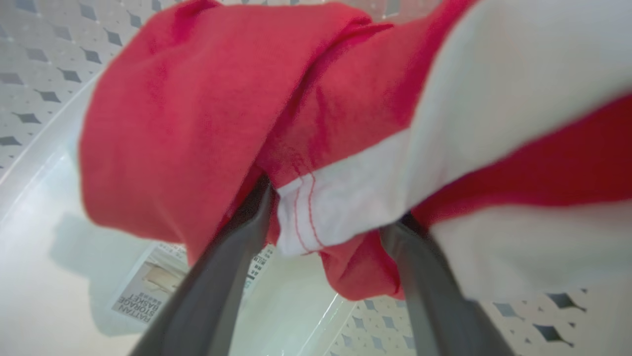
The distance from the camera to point (83, 260) is 12.4 centimetres.
In this photo, of point (51, 215) and point (366, 337), the one closer to the camera is point (51, 215).
From the look of it, point (79, 257) is 12.2 centimetres from the camera.
